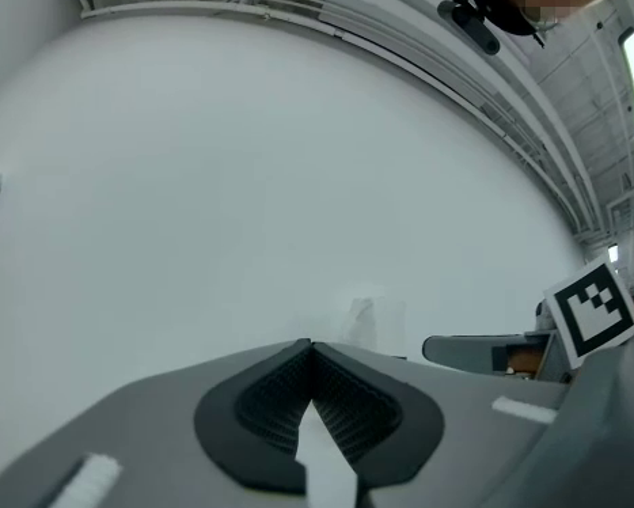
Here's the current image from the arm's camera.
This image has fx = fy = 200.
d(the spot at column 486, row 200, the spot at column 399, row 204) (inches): 27.0
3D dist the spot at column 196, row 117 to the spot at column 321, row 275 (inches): 22.5
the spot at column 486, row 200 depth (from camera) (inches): 34.7
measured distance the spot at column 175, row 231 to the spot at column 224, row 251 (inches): 4.5
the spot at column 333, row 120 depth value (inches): 25.6
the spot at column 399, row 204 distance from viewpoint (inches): 24.6
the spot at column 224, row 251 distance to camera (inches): 15.7
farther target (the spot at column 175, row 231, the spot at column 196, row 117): spot at column 196, row 117
